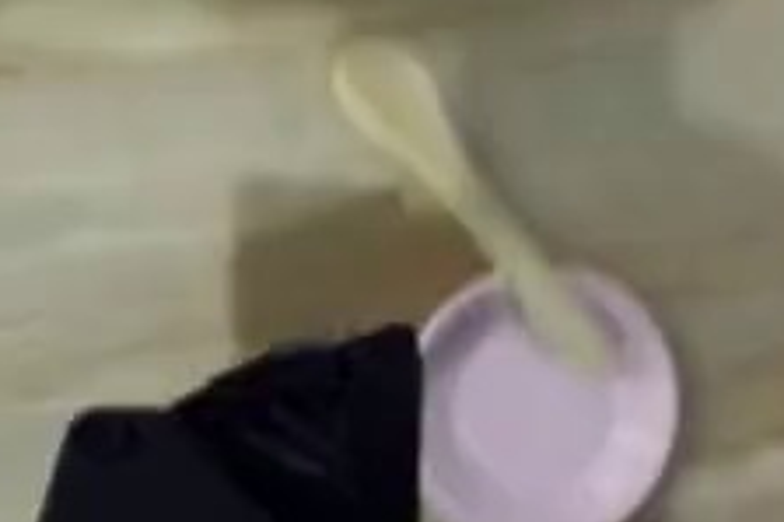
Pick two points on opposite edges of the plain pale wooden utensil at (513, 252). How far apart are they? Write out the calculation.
Real span ≈ 11.8 cm
Edge pixels: (346, 43), (608, 371)
Span in the image = sqrt((608 - 346)^2 + (371 - 43)^2) = 420 px
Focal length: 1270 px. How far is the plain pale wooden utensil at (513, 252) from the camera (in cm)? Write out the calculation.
Distance from the camera = focal length * real span / span in the image = 1270 * 11.8 / 420 = 35.7 cm
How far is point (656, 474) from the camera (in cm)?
36.2
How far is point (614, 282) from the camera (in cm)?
36.8
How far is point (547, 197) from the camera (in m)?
0.364
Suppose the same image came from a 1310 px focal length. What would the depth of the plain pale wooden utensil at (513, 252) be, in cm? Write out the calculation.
Distance from the camera = focal length * real span / span in the image = 1310 * 11.8 / 420 = 36.8 cm
